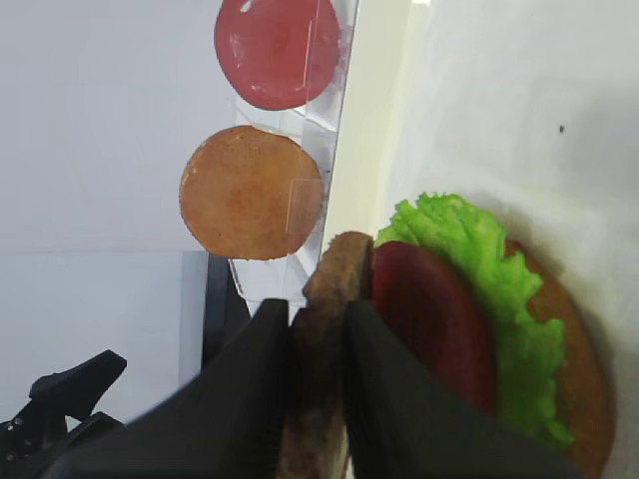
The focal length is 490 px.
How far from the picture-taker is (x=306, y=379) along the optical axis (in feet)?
0.343

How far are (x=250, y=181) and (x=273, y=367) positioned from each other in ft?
0.806

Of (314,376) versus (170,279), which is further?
(170,279)

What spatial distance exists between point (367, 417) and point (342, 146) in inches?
7.56

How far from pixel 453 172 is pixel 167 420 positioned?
0.159 meters

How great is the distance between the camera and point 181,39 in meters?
0.706

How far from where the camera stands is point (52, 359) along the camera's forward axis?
120.2 centimetres

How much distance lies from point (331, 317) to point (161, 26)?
0.693 meters

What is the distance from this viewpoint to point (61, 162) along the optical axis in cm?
70.6

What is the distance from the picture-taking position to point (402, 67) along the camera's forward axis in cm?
23.9

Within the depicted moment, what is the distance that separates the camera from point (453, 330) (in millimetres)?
146

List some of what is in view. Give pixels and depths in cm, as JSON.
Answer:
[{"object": "tomato slice", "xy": [429, 319], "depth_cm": 15.7}, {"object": "patty", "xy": [334, 270], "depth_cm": 12.8}]

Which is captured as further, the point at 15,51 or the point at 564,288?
the point at 15,51

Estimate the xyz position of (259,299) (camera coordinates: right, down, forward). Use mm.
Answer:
(-74, 89, 572)

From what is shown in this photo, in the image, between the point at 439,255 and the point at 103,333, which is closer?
the point at 439,255

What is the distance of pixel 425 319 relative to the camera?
6.29 inches

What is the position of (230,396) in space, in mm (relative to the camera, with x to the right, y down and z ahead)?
(-14, 26, 73)

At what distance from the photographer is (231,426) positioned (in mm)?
63
